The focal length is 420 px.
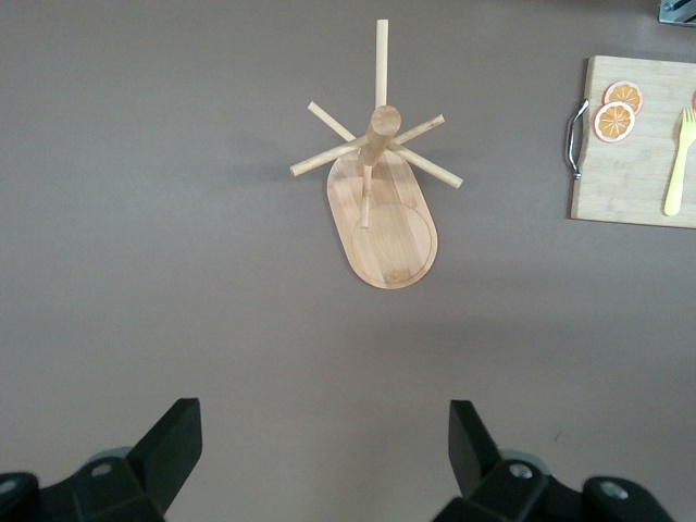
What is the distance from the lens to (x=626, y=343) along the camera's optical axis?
0.667 m

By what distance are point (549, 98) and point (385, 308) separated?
40.0cm

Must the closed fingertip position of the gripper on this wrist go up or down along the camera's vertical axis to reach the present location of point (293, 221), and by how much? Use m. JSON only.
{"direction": "up", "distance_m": 0.128}

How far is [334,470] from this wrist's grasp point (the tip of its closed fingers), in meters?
0.565

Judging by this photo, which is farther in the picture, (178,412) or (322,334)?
(322,334)

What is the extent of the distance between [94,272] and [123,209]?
0.104 m

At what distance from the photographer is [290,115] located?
2.009ft

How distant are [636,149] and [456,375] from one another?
17.13 inches

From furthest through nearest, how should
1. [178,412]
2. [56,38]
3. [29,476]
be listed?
[56,38]
[178,412]
[29,476]

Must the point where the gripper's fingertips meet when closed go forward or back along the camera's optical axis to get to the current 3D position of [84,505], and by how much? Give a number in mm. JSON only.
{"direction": "back", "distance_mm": 69}

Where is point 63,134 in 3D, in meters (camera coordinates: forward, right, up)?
(0.600, -0.413, 0.189)

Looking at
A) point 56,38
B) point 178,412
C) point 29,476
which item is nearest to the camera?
point 29,476

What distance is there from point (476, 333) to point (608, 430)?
276mm

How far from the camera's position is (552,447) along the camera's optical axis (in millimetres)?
676

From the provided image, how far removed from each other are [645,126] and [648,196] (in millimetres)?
103

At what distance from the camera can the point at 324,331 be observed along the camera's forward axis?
64.3 centimetres

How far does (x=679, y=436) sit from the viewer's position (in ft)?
2.243

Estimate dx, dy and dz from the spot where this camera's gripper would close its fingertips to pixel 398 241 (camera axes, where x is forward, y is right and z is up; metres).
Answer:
(0.462, 0.080, 0.097)

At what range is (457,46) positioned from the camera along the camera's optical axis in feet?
2.017

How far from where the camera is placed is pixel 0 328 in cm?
61.9

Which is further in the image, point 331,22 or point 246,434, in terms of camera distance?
point 246,434

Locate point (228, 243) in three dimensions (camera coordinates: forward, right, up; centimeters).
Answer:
(62.4, -18.1, 3.4)

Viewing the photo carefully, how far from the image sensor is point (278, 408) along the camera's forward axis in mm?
651

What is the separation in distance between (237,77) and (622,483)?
0.640 metres

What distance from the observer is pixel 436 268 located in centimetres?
64.2

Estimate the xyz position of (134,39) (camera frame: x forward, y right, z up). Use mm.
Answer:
(593, -308, 321)
